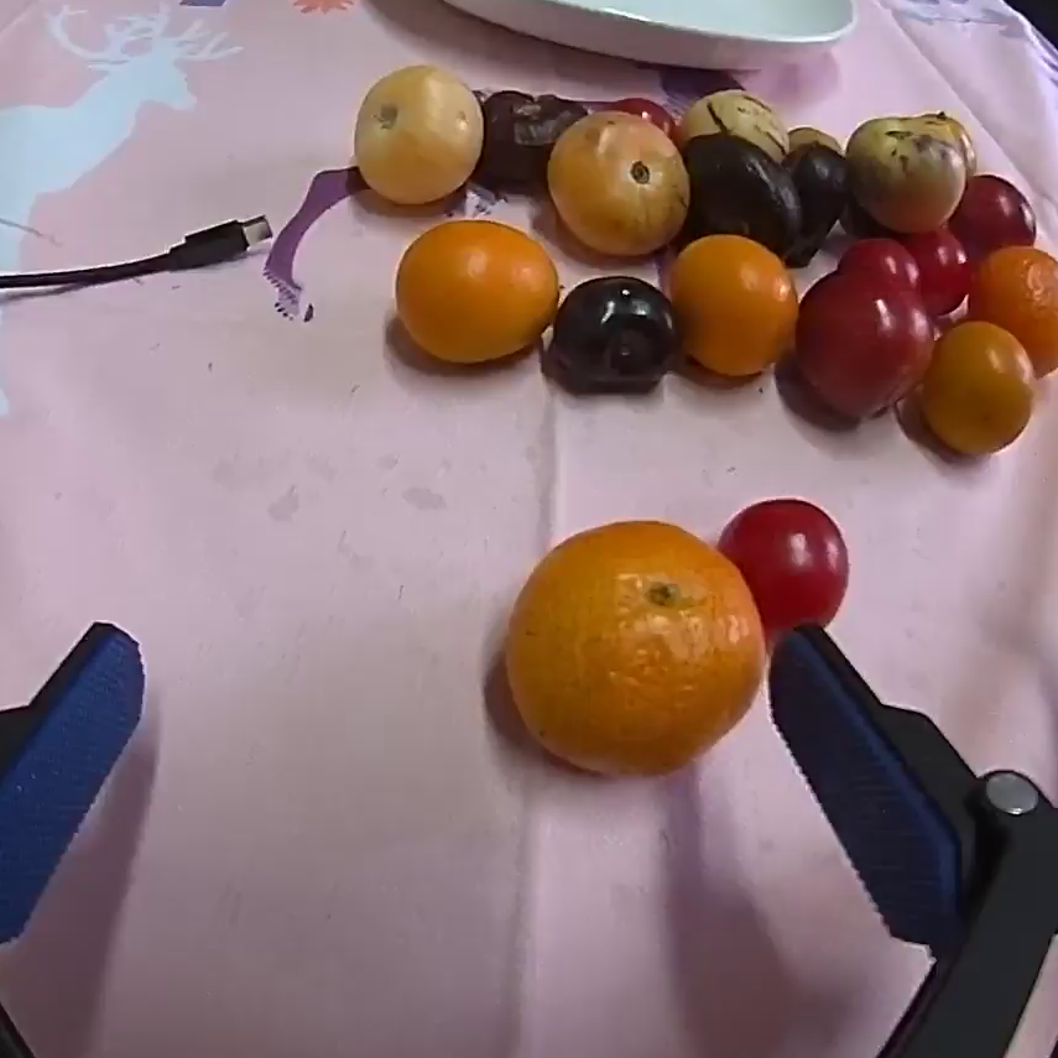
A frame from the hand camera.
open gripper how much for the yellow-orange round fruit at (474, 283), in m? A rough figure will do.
It measures about 0.04 meters.
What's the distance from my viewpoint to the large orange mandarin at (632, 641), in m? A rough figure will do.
Maybe 0.12 meters.
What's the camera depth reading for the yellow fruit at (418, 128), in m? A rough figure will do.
That's 0.21 meters.
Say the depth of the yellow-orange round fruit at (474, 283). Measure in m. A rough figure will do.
About 0.18 meters from the camera.
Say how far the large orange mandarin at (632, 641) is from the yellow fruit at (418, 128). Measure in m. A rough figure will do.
About 0.16 meters apart.
